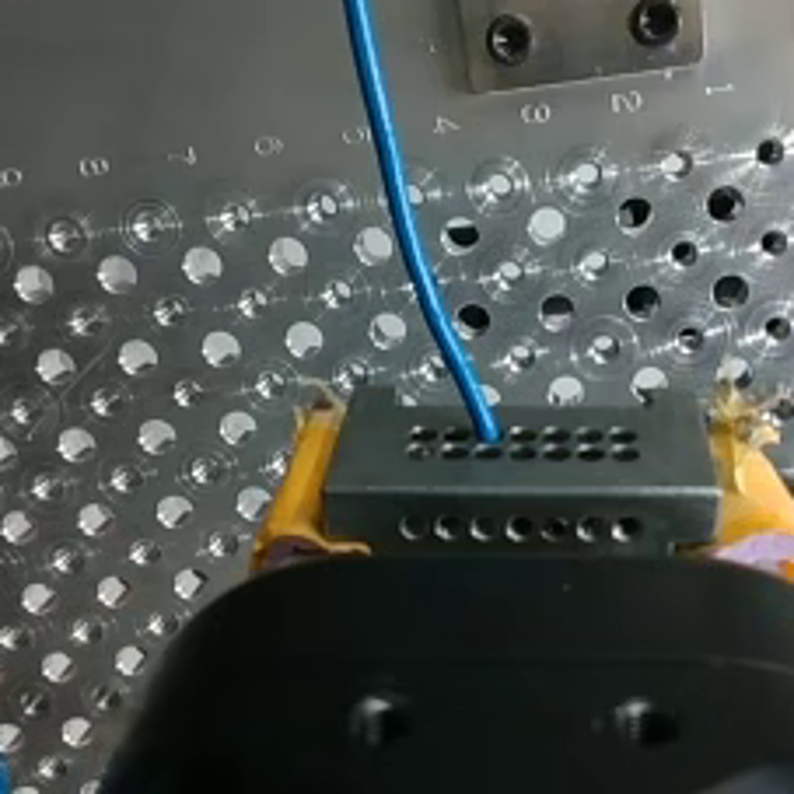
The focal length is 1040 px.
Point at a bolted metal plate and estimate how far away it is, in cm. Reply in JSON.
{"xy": [575, 15], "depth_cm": 22.2}
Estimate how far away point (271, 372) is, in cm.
25.1
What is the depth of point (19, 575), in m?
0.270
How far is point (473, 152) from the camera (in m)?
0.234
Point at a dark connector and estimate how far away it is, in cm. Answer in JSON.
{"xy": [515, 470], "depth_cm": 12.1}
